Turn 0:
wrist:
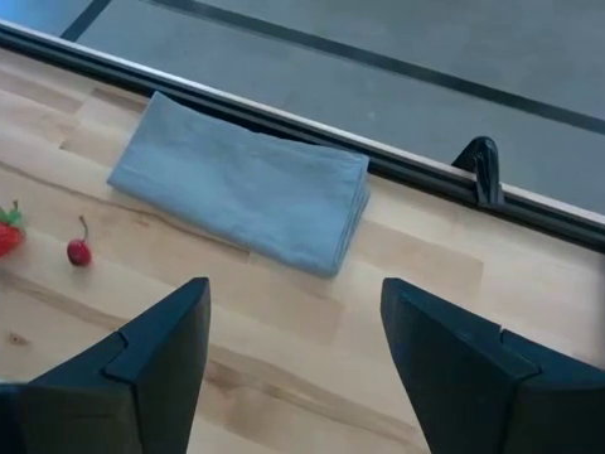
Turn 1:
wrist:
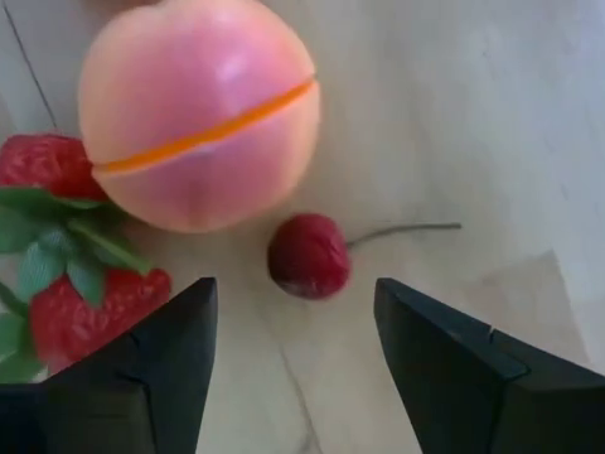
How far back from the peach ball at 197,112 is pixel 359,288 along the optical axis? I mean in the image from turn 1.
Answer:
Around 5.6 centimetres deeper.
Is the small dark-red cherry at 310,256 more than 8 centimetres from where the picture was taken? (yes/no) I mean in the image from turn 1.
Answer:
yes
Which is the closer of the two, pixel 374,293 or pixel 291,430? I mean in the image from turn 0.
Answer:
Pixel 291,430 is in front.
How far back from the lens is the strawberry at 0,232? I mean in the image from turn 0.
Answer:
It's roughly 33.7 centimetres from the lens.
